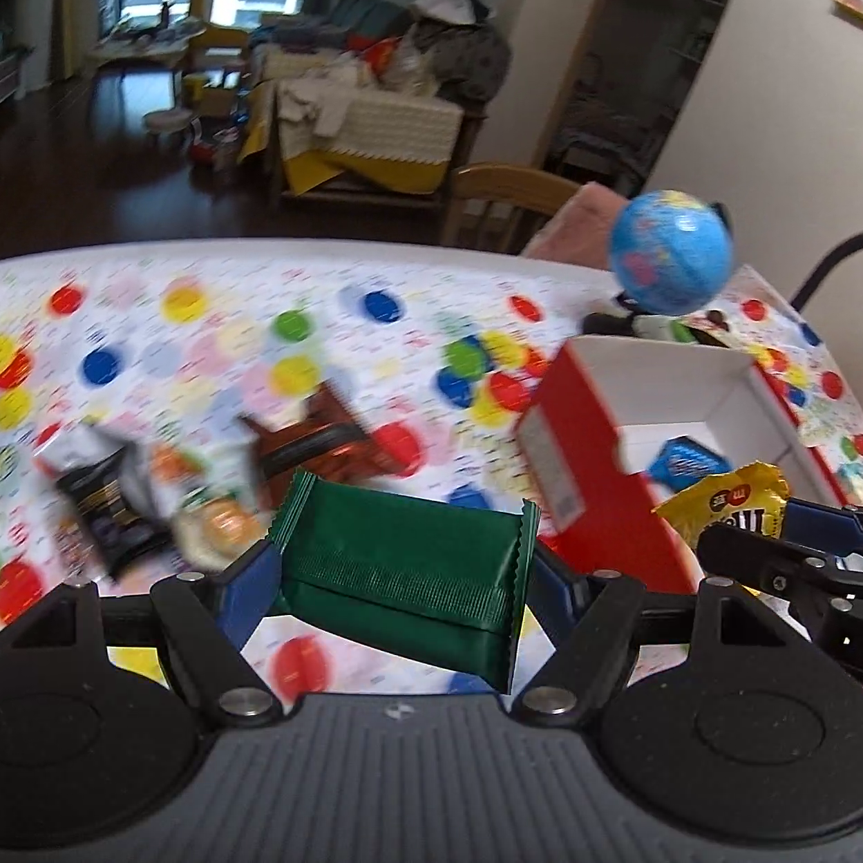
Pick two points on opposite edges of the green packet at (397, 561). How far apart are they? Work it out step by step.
Physical size: about 4.4 cm
Endpoints: (383, 650), (408, 497)
Size in pixels = sqrt((408 - 383)^2 + (650 - 497)^2) = 155 px
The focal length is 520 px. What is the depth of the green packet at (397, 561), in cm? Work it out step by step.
Distance from the camera = focal length * physical size / size in pixels = 520 * 4.4 / 155 = 14.8 cm
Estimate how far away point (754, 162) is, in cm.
81.7
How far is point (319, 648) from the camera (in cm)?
29.2
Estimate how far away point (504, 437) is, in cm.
44.2
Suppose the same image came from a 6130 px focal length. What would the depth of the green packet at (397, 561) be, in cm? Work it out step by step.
Distance from the camera = focal length * physical size / size in pixels = 6130 * 4.4 / 155 = 174.0 cm
